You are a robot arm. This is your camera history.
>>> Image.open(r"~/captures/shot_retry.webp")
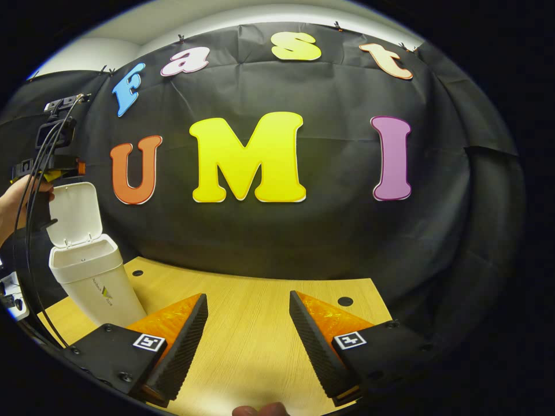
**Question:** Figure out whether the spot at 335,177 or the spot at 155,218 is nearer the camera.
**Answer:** the spot at 335,177

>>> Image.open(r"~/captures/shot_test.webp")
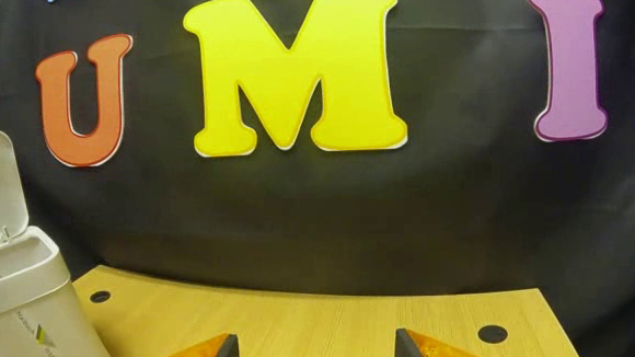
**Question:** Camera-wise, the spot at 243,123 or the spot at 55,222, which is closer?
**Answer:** the spot at 243,123

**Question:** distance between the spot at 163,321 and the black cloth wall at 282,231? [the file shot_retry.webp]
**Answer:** 49.0 centimetres

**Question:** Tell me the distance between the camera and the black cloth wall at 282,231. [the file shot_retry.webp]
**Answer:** 56.1 centimetres

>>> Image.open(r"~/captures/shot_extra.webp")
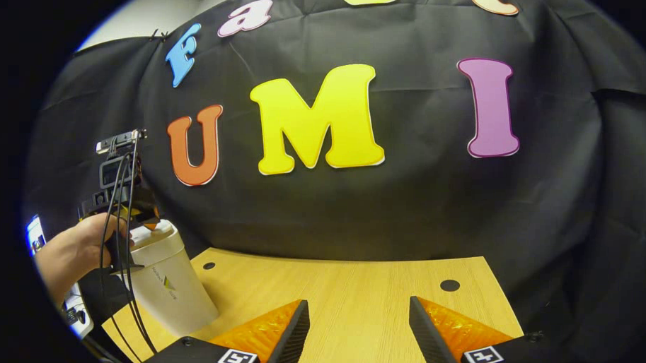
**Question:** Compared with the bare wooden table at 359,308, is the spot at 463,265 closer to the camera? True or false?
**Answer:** false

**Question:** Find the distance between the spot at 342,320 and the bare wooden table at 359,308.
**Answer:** 5.8 centimetres

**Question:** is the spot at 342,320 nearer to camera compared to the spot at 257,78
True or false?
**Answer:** true

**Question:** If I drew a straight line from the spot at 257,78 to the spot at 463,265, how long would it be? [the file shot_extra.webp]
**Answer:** 88.5 centimetres

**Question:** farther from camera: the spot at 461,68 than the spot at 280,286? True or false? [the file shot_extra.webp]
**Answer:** false

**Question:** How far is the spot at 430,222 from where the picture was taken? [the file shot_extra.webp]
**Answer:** 54.5 centimetres

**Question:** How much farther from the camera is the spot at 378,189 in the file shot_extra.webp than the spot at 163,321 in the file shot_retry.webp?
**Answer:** 47.1 centimetres

